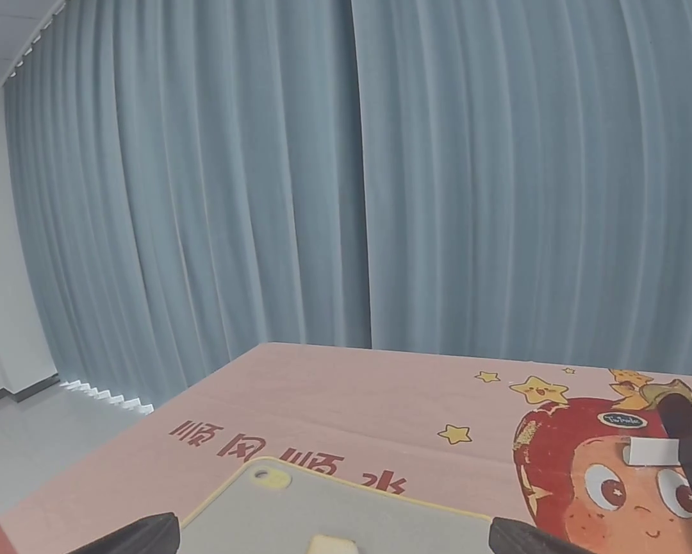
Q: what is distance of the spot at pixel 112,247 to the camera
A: It's 1.65 metres away.
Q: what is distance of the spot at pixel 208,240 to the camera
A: It's 1.37 metres away.
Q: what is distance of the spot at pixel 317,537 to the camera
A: It's 0.20 metres away.
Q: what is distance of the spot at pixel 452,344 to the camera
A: It's 1.04 metres away.
